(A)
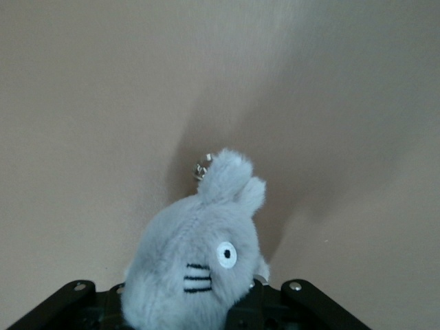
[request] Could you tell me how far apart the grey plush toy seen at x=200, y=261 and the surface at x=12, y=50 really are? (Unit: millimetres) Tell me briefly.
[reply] Looks like 185 mm.
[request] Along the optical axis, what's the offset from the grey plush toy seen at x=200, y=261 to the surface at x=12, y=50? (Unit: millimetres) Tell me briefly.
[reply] Estimated 75 mm.
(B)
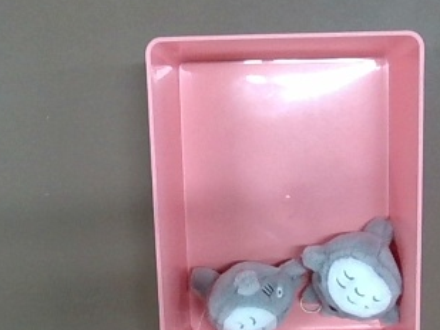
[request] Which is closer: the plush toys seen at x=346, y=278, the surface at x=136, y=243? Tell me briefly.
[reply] The plush toys seen at x=346, y=278 is nearer.
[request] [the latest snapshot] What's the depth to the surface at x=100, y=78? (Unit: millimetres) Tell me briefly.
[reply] 598 mm or so.
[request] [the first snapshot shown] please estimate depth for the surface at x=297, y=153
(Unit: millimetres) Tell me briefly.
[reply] Maybe 164 mm.
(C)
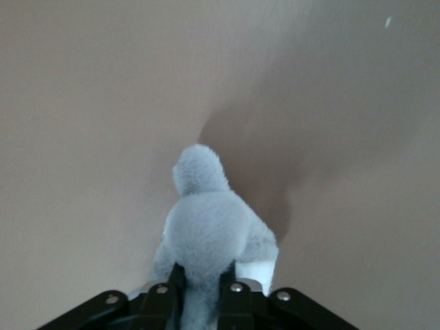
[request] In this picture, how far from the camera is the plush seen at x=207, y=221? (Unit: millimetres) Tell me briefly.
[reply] The camera is 137 mm from the plush seen at x=207, y=221.
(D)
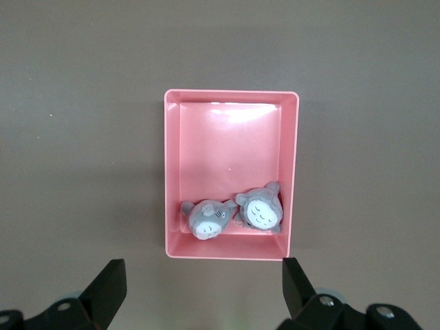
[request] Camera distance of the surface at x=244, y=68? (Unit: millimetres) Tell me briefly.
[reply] Looks like 561 mm.
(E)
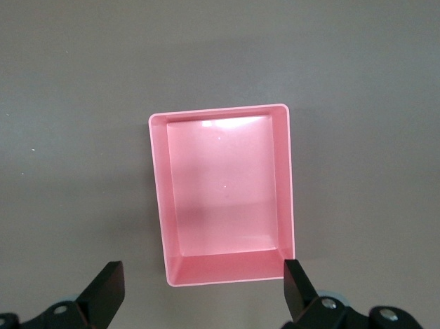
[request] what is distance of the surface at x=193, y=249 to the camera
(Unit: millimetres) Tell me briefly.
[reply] Its depth is about 600 mm.
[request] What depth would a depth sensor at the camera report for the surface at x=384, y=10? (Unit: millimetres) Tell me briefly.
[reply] 535 mm from the camera.
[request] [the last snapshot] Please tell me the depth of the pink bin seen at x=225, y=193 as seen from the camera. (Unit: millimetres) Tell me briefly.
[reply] The pink bin seen at x=225, y=193 sits about 582 mm away.
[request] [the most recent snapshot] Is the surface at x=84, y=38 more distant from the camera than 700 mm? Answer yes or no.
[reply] no
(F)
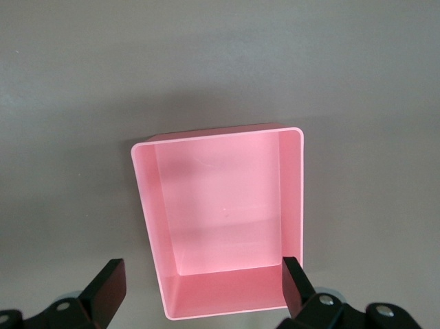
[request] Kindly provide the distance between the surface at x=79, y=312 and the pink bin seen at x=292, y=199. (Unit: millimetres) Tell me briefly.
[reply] approx 381 mm
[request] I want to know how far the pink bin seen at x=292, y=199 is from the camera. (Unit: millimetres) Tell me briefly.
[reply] Looks like 441 mm.
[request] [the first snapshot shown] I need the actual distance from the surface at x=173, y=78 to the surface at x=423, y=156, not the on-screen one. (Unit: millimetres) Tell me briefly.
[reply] Just about 159 mm.
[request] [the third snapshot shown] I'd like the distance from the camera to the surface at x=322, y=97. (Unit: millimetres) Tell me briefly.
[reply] Looks like 182 mm.
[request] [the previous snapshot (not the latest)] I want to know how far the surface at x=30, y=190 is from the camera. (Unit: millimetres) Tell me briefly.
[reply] It's about 583 mm away.
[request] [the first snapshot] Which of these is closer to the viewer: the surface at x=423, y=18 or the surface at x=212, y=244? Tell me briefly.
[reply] Should be the surface at x=212, y=244.
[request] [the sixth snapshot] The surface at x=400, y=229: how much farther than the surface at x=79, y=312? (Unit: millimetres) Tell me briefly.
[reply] 442 mm more distance.
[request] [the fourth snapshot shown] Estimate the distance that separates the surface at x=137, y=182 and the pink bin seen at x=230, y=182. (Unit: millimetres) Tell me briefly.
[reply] That's roughly 209 mm.
